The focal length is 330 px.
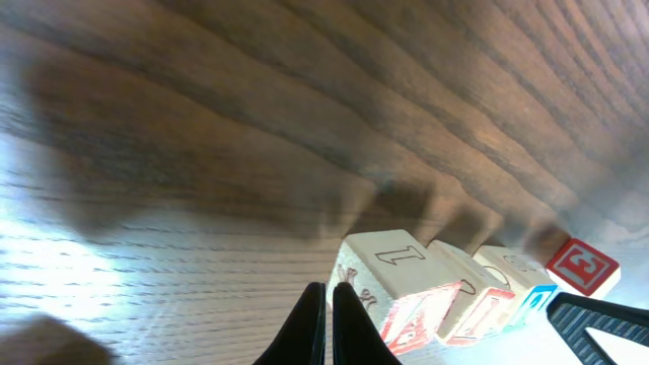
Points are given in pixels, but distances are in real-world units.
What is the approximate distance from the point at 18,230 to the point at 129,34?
46mm

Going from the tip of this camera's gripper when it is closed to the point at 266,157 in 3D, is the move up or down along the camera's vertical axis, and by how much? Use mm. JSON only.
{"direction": "up", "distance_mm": 40}

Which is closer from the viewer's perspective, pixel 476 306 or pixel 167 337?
pixel 167 337

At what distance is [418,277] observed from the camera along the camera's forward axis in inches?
4.05

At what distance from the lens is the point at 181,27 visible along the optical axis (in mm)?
63

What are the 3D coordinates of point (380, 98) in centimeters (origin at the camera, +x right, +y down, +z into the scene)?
(1.5, -2.4, 9.4)

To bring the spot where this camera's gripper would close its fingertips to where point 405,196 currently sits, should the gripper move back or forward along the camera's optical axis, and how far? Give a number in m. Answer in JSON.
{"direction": "forward", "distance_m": 0.025}

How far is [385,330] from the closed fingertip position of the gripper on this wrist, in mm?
21

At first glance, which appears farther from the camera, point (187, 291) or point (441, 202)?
point (441, 202)

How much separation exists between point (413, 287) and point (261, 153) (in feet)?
0.194

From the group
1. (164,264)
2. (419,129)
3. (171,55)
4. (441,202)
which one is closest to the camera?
(171,55)

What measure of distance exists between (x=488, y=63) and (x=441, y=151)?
0.032 m

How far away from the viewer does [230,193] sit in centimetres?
8.6

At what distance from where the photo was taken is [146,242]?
8.1 cm

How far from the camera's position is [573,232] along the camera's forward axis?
22.8cm

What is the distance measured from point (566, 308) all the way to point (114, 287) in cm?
20.3

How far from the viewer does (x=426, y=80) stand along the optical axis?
0.099 m

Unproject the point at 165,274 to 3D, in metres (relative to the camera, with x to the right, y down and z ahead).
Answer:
(-0.043, 0.025, 0.088)

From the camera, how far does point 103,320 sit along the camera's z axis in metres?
0.086

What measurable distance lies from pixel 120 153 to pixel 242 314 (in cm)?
6.7

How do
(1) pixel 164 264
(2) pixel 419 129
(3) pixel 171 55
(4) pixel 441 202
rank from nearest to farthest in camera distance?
(3) pixel 171 55 < (1) pixel 164 264 < (2) pixel 419 129 < (4) pixel 441 202

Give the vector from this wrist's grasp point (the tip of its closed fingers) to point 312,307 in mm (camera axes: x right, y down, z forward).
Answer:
(-2, -5, -20)

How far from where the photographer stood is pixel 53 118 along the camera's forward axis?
61mm

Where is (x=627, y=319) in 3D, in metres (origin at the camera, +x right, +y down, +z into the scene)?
(0.145, 0.066, 0.157)

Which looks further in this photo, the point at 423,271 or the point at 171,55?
the point at 423,271

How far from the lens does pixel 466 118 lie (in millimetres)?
116

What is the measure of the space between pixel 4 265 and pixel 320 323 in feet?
0.224
